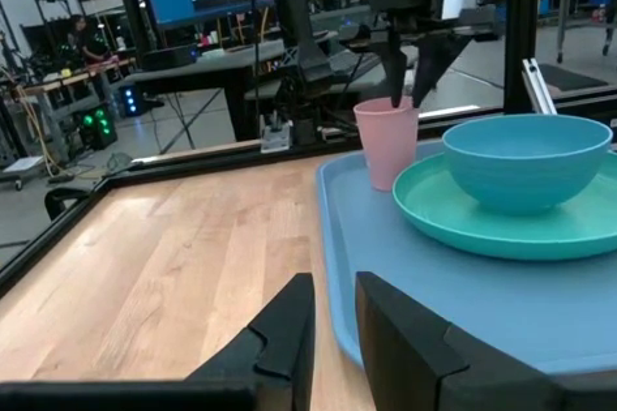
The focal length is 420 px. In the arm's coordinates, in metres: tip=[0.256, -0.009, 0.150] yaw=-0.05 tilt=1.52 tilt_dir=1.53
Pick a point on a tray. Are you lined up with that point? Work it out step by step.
Tray: at (601, 312)
Spot straight below the gripper: below the image
Offset right in the image ≈ 0.192 m
Offset up in the image ≈ 0.158 m
Image right, in the arm's axes = (cos(yaw), sin(yaw)) = (cos(-0.05), sin(-0.05)) = (0.999, -0.050)
Image up, in the arm's axes = (-sin(yaw), cos(yaw)) = (0.050, 0.999)
Move = offset right × image right + offset up × image up = 0.192 × (0.999, -0.050) + 0.158 × (0.050, 0.999) = (0.200, 0.148) m
New position = tip + move = (0.256, -0.009) + (0.200, 0.148) = (0.456, 0.139) m
Distance to move = √(0.200² + 0.148²) = 0.249 m
Lined up (within 0.02 m)? 0.249 ≥ 0.02, so no
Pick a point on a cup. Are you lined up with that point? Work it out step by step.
Cup: at (386, 123)
Spot straight below the gripper: below the image
Offset right in the image ≈ 0.097 m
Offset up in the image ≈ 0.419 m
Image right, in the arm's axes = (cos(yaw), sin(yaw)) = (cos(-0.05), sin(-0.05)) = (0.999, -0.050)
Image up, in the arm's axes = (-sin(yaw), cos(yaw)) = (0.050, 0.999)
Move = offset right × image right + offset up × image up = 0.097 × (0.999, -0.050) + 0.419 × (0.050, 0.999) = (0.118, 0.414) m
New position = tip + move = (0.256, -0.009) + (0.118, 0.414) = (0.374, 0.405) m
Distance to move = √(0.118² + 0.414²) = 0.430 m
Lined up (within 0.02 m)? 0.430 ≥ 0.02, so no
